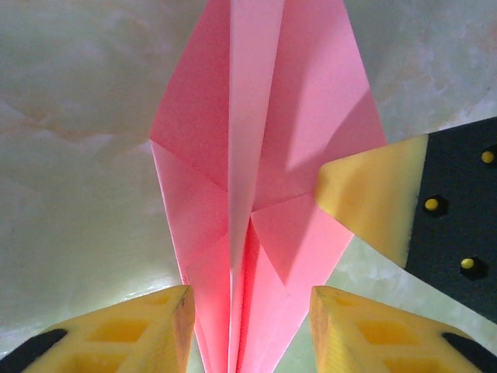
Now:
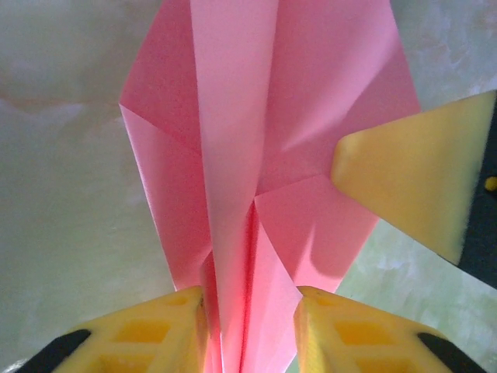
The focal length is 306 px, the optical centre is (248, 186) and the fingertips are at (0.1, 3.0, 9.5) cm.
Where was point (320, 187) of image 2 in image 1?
[305, 205]
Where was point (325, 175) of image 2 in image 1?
[310, 195]
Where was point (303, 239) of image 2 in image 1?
[293, 250]
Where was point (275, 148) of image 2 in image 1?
[268, 173]
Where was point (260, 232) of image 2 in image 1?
[255, 243]
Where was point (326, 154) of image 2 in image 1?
[310, 177]
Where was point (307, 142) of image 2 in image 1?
[294, 168]
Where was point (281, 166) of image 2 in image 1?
[273, 187]
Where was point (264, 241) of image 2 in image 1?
[259, 250]
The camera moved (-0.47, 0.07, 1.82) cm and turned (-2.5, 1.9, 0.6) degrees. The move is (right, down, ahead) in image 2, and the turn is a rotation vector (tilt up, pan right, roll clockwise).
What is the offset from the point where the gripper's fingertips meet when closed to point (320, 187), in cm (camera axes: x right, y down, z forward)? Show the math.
Match in image 1: (305, 205)
Lens distortion: small
Without the rotation = (305, 205) rotated by (2.5, -1.9, -0.6) degrees = (295, 191)
Parallax in x = 295 − 320 = -25 px
Pixels from centre = 295 − 248 = 47 px
Depth = (focal length × move right − pixels from centre × move ahead) / parallax = (306 × (-0.47) − 47 × 1.82) / (-25) = (-143.82 − 85.54) / (-25) = -229.36 / (-25) = 9.2 cm
Right of the camera = (x − centre x) × depth / focal length = (320 − 248) × 9.2 / 306 = 2.2 cm
Down from the camera = (y − centre y) × depth / focal length = (187 − 186) × 9.2 / 306 = 0.0 cm
Offset = (right, down, depth) − fingertips = (2.2, 0.0, 9.2) − (0.1, 3.0, 9.5) = (2.1, -3.0, -0.3) cm
Would the fingertips close on that exact spot? no
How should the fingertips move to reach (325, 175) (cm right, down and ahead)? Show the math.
Match in image 1: (310, 195)
Lens distortion: small
Without the rotation = (310, 195) rotated by (2.5, -1.9, -0.6) degrees = (300, 181)
Parallax in x = 300 − 325 = -25 px
Pixels from centre = 300 − 248 = 52 px
Depth = (focal length × move right − pixels from centre × move ahead) / parallax = (306 × (-0.47) − 52 × 1.82) / (-25) = (-143.82 − 94.64) / (-25) = -238.46 / (-25) = 9.5 cm
Right of the camera = (x − centre x) × depth / focal length = (325 − 248) × 9.5 / 306 = 2.4 cm
Down from the camera = (y − centre y) × depth / focal length = (175 − 186) × 9.5 / 306 = -0.3 cm
Offset = (right, down, depth) − fingertips = (2.4, -0.3, 9.5) − (0.1, 3.0, 9.5) = (2.3, -3.3, 0.0) cm
Would the fingertips close on that exact spot? no
